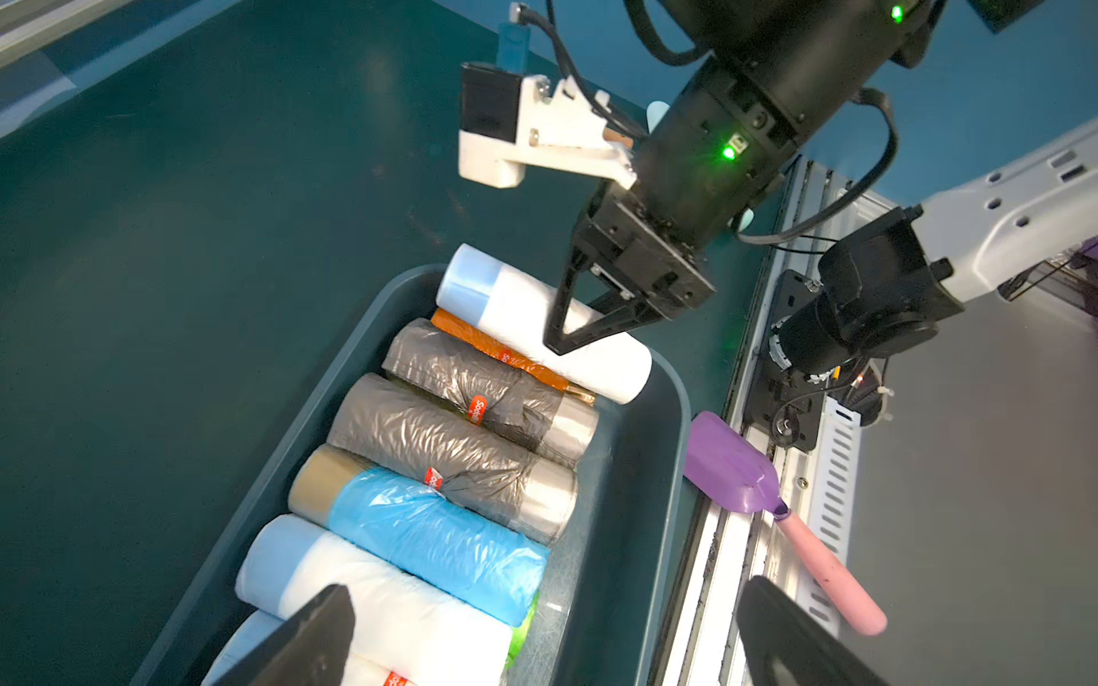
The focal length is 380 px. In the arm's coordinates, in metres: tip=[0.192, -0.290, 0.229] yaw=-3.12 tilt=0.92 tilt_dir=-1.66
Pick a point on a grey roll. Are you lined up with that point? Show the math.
Grey roll: pixel (532, 413)
Where the gripper would land, going straight down: (505, 576)
Offset right in the image ≈ 0.014 m
Offset up in the image ≈ 0.089 m
Image right, in the arm's axes = (cos(yaw), sin(yaw)) = (cos(-3.12), sin(-3.12)) = (-1.000, -0.022)
Image up, in the arm's axes = (-sin(yaw), cos(yaw)) = (0.022, -1.000)
Move = offset right · image right + offset up · image up = 0.014 · (-1.000, -0.022) + 0.089 · (0.022, -1.000) = (-0.012, -0.089) m
Goal = tip + move = (0.192, -0.290) + (-0.012, -0.089) = (0.180, -0.379) m
Distance to move = √((-0.012)² + (-0.089)²) = 0.090 m
Lined up (within 0.02 m)? 0.090 ≥ 0.02, so no
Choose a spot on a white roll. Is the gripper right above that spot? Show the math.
White roll: pixel (425, 634)
Where the gripper would land, going straight down: (505, 576)
Offset right in the image ≈ -0.041 m
Offset up in the image ≈ -0.026 m
Image right, in the arm's axes = (cos(yaw), sin(yaw)) = (cos(-3.12), sin(-3.12)) = (-1.000, -0.022)
Image up, in the arm's axes = (-sin(yaw), cos(yaw)) = (0.022, -1.000)
Move = offset right · image right + offset up · image up = -0.041 · (-1.000, -0.022) + (-0.026) · (0.022, -1.000) = (0.040, 0.027) m
Goal = tip + move = (0.192, -0.290) + (0.040, 0.027) = (0.232, -0.263) m
Distance to move = √(0.040² + 0.027²) = 0.048 m
Lined up (within 0.02 m)? 0.048 ≥ 0.02, so no
